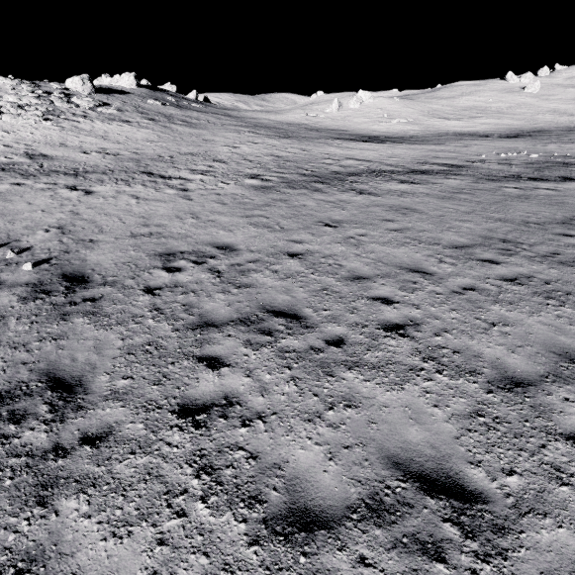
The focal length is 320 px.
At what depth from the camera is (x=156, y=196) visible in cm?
1547

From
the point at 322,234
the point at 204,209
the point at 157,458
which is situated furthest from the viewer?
the point at 204,209

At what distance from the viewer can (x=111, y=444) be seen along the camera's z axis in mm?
4482

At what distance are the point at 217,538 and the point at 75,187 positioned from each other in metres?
18.6

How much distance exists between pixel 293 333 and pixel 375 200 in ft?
33.8

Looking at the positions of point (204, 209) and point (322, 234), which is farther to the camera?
point (204, 209)

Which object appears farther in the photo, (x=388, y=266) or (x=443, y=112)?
(x=443, y=112)

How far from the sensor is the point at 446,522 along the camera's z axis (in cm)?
360

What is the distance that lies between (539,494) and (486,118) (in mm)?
73620

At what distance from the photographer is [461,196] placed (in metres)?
15.0

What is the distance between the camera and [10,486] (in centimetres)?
404

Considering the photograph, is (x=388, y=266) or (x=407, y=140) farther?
(x=407, y=140)

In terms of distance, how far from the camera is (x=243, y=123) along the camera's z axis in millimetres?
44613

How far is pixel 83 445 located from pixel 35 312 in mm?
4315

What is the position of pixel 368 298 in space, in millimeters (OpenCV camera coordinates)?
(1943, 251, 7542)

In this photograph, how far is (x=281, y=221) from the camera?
12.3 m

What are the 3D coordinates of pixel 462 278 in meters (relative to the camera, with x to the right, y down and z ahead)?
(4.63, -0.24, 8.27)

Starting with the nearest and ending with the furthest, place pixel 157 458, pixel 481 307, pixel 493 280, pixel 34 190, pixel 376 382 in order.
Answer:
1. pixel 157 458
2. pixel 376 382
3. pixel 481 307
4. pixel 493 280
5. pixel 34 190

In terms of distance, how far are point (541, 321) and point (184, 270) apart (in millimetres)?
8674

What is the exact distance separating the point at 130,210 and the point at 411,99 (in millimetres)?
80070

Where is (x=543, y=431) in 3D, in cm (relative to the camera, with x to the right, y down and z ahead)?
(367, 205, 452)

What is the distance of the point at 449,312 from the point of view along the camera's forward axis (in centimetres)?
701

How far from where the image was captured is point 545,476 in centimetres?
399
